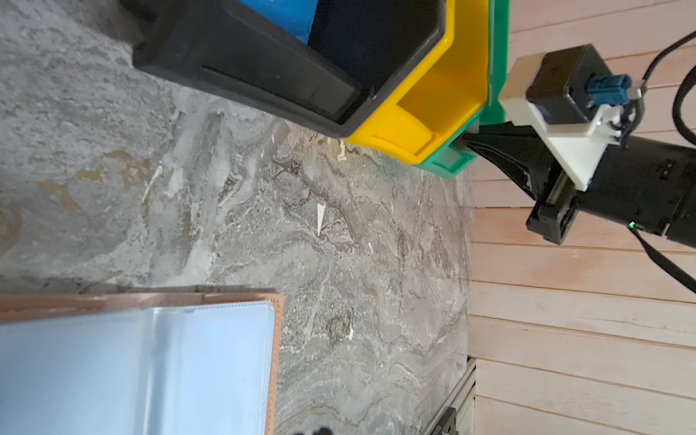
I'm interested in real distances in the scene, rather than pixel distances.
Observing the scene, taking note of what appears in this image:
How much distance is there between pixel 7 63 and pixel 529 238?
0.778m

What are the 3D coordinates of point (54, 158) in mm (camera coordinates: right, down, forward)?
(-87, -16, 108)

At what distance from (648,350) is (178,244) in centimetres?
78.7

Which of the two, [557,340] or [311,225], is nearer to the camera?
[311,225]

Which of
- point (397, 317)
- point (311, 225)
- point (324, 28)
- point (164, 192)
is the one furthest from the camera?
point (397, 317)

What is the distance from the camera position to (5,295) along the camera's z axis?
0.097 m

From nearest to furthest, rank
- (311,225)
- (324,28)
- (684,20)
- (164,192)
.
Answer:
1. (164,192)
2. (324,28)
3. (311,225)
4. (684,20)

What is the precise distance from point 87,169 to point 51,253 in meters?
0.027

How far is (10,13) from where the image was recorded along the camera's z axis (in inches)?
3.86

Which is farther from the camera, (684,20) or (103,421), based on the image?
(684,20)

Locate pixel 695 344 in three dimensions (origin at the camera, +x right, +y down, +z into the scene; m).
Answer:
(0.529, 0.184, 0.655)

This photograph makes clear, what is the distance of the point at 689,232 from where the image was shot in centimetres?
26.4

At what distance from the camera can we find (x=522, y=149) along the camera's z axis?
31.1 centimetres

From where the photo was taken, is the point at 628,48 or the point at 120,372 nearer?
the point at 120,372

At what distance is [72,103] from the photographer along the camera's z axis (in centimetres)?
11.3

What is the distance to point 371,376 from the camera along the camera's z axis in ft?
1.069

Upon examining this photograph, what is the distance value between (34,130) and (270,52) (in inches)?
2.93

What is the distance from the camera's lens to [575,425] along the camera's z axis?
0.730 m

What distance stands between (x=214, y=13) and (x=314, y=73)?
0.188 feet

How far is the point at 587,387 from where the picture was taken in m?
0.721

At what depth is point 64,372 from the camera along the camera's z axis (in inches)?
4.32

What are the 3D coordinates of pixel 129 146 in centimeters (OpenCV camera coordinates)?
(-7.6, -2.3, 13.0)

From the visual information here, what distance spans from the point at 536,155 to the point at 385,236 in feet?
0.416
